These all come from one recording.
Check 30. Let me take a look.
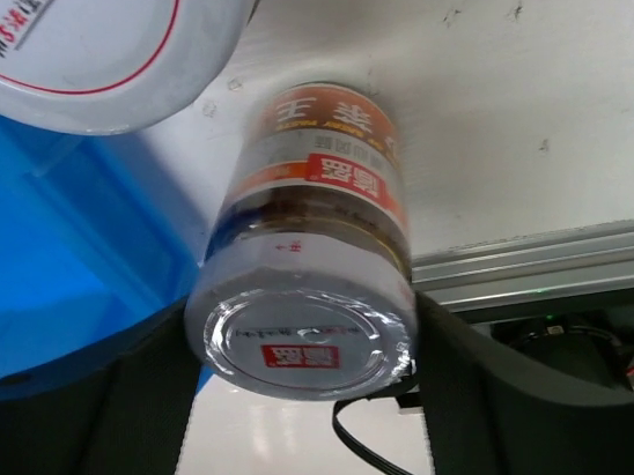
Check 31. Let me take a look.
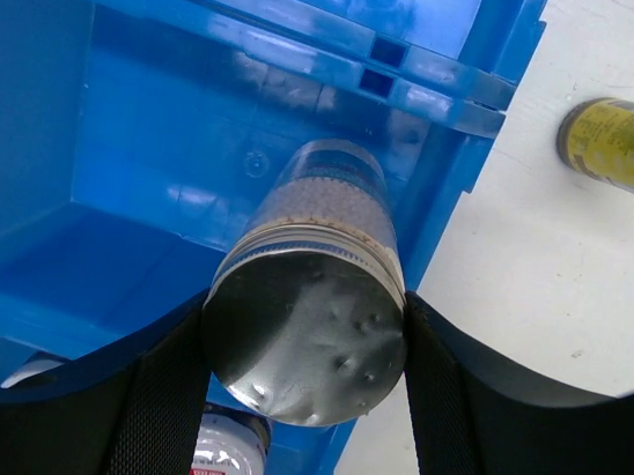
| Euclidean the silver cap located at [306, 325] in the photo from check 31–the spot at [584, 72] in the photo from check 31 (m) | 0.23 |
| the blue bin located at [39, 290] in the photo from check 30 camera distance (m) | 0.26 |
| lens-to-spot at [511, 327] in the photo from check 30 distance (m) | 0.25 |
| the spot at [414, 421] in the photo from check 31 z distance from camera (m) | 0.12 |
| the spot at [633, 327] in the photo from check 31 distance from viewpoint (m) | 0.31 |
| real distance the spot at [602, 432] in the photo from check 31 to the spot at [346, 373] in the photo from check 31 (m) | 0.08 |
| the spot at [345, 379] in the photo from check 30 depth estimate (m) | 0.12 |
